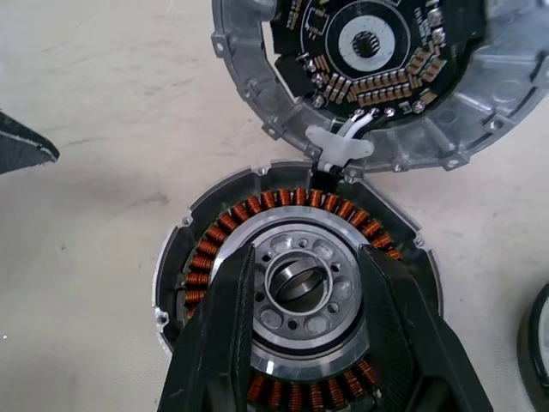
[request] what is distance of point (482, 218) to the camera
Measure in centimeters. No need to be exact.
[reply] 15 centimeters.
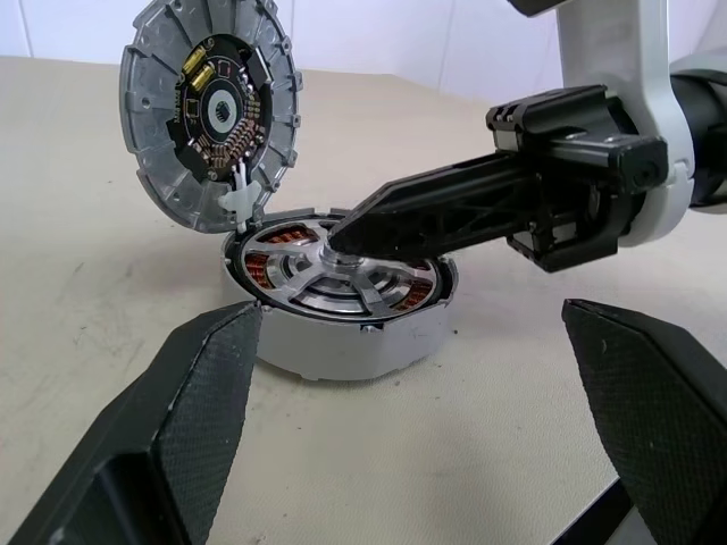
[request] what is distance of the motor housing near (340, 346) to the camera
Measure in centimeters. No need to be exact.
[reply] 15 centimeters.
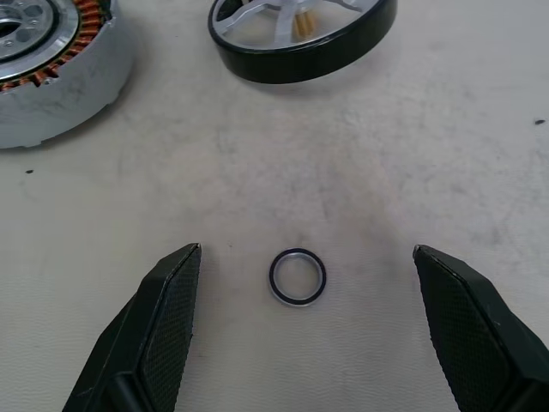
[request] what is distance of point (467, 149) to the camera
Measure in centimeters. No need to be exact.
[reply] 14 centimeters.
